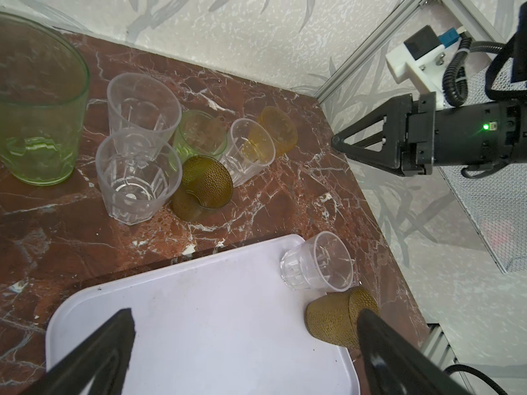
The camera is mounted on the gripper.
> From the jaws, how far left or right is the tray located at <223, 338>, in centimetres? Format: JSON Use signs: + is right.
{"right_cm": -3}
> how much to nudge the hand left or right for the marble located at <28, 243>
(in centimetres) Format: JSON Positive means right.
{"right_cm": -23}
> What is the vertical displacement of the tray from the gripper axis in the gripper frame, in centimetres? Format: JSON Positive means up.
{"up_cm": -20}
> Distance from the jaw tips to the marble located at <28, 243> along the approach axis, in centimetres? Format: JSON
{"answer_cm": 13}
